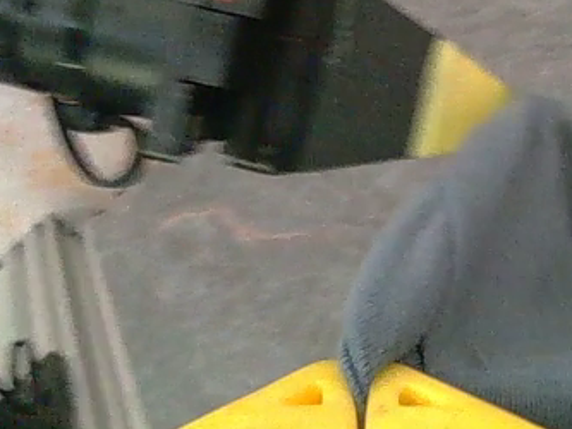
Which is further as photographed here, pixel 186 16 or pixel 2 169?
pixel 2 169

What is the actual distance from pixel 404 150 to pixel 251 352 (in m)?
0.276

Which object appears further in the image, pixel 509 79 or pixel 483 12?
pixel 483 12

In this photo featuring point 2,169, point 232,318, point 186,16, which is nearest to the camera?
point 186,16

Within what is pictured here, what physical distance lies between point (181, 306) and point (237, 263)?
54 millimetres

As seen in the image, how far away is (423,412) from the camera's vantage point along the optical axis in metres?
0.077

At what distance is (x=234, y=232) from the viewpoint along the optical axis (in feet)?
1.730

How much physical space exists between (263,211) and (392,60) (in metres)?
0.335

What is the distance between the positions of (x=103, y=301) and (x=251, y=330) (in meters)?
0.185

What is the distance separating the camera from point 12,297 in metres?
0.685

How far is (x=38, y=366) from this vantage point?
561 mm

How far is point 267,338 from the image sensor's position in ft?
1.449

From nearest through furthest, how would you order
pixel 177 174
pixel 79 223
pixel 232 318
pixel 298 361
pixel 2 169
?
pixel 298 361
pixel 232 318
pixel 177 174
pixel 2 169
pixel 79 223

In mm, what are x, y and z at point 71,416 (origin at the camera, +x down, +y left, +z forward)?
(141, 150, 513)

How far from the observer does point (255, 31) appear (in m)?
0.185

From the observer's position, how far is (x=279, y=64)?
0.196 metres

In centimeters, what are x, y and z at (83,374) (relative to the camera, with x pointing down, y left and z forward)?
(11.9, 15.0, 53.9)

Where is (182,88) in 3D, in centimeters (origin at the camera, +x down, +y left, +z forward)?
(-3.3, 2.7, 17.6)

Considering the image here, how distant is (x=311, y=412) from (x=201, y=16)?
12.2cm

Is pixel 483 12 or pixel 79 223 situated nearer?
pixel 483 12

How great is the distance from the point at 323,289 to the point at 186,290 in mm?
133

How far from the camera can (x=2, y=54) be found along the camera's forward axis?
0.690 feet

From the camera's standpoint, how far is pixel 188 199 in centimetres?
59.5
